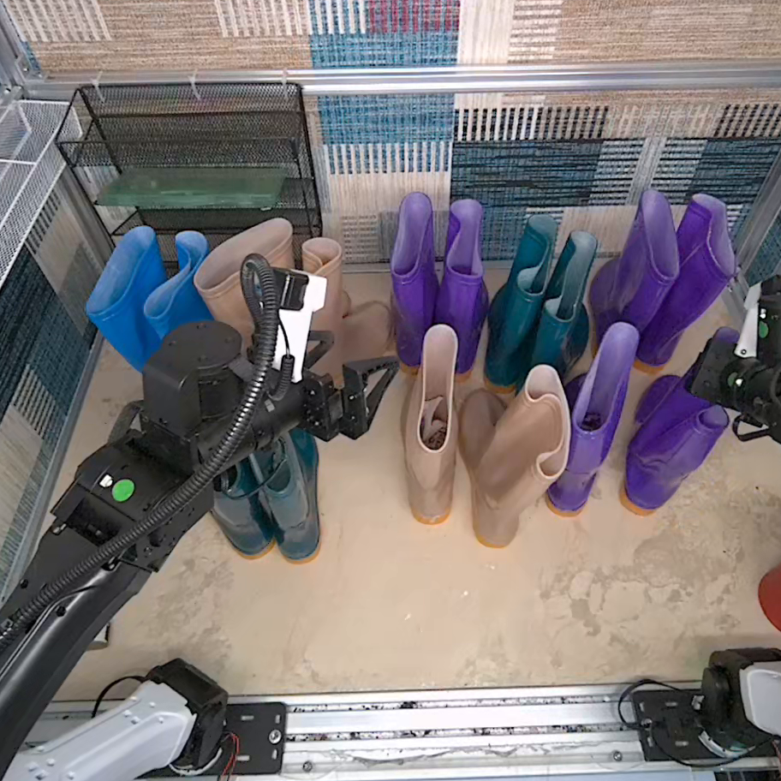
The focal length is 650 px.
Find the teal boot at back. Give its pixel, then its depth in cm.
(513, 309), 86.5 cm
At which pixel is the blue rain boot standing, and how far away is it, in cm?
(128, 279), 84.2 cm
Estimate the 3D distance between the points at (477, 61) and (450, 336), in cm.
44.6
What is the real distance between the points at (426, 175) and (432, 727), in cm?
81.7
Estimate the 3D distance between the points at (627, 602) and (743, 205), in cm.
74.1
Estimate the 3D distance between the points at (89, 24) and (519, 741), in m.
1.074
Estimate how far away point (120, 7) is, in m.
0.883
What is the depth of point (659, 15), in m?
0.912
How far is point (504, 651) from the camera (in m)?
0.815
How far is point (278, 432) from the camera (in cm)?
54.4
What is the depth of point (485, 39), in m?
0.934
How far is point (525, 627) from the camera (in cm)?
84.0
